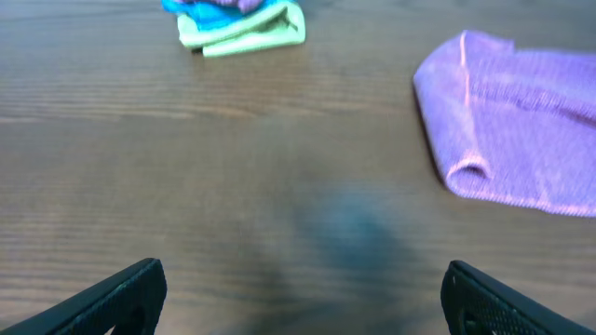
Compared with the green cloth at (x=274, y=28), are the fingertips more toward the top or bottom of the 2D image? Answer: Bottom.
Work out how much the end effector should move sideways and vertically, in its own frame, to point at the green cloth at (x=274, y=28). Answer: Left: 3.3 cm and up: 6.3 cm.
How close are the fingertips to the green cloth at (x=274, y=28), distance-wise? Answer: 35.7 cm.
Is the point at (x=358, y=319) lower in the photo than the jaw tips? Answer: Yes.
